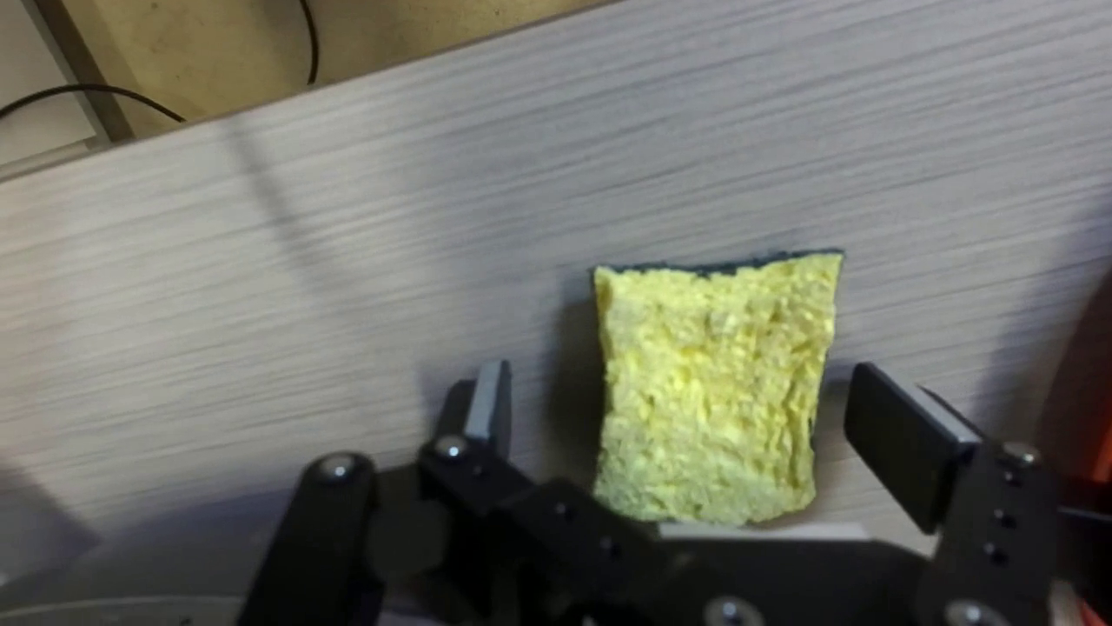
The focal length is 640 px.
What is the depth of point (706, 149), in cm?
13.4
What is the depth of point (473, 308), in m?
0.15
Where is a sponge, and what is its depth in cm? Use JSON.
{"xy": [716, 333], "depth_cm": 13.4}
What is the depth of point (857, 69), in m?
0.13
